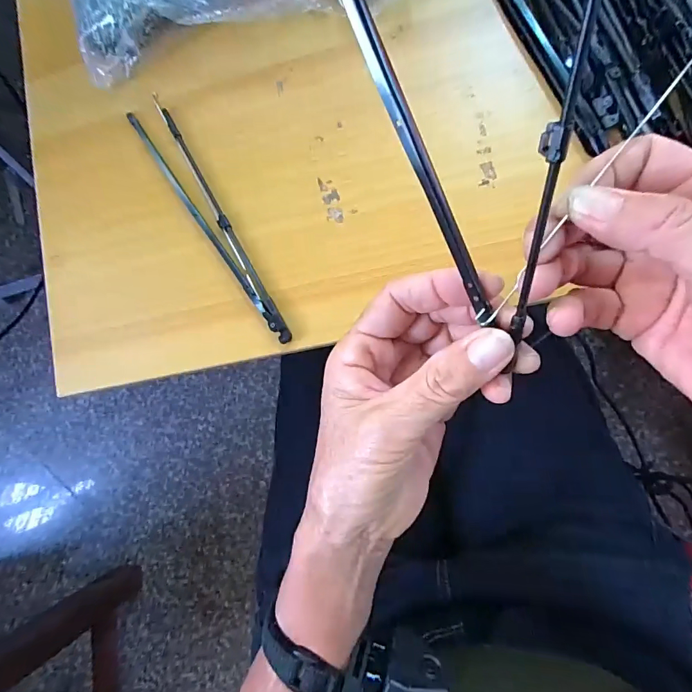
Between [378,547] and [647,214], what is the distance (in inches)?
6.84

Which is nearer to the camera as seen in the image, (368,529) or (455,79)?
(368,529)

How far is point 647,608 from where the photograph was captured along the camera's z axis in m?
0.301

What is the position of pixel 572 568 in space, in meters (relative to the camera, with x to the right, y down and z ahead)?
(0.171, 0.168, 0.305)

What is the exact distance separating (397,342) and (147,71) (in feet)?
0.843

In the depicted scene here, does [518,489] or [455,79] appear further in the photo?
[518,489]

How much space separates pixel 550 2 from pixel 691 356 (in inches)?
8.14

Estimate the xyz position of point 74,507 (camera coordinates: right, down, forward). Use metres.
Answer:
(-0.562, 0.333, 0.836)

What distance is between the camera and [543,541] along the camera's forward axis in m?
0.316

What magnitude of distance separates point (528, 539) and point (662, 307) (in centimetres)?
23.0

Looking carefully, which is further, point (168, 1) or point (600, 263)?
point (168, 1)

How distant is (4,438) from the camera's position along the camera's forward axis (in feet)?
2.824

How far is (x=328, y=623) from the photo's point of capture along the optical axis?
203 mm

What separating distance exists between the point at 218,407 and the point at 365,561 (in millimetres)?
662

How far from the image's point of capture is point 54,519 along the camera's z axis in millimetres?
857

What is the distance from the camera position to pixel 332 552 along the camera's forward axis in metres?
0.187

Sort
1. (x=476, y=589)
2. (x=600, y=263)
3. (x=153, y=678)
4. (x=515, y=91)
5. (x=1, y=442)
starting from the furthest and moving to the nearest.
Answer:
(x=1, y=442) > (x=153, y=678) > (x=476, y=589) > (x=515, y=91) > (x=600, y=263)

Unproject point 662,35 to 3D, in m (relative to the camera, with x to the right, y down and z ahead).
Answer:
(0.162, -0.159, 0.206)

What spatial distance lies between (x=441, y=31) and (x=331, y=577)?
12.12 inches

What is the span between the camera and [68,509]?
33.13 inches

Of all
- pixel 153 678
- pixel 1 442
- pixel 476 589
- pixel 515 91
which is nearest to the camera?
pixel 515 91

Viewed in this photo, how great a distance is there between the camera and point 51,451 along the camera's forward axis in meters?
0.862

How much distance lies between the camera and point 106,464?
2.720 feet
